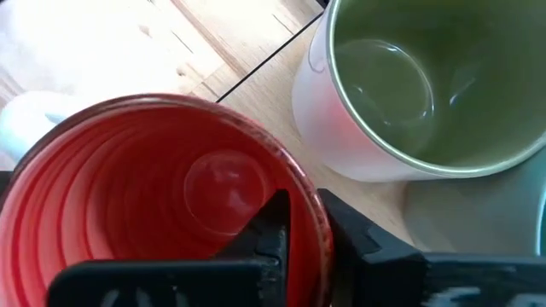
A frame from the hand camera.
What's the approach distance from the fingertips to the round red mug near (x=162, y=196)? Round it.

About 0.02 m.

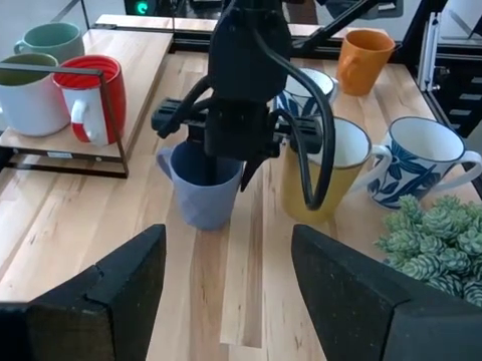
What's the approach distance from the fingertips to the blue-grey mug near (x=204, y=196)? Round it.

About 0.25 m.

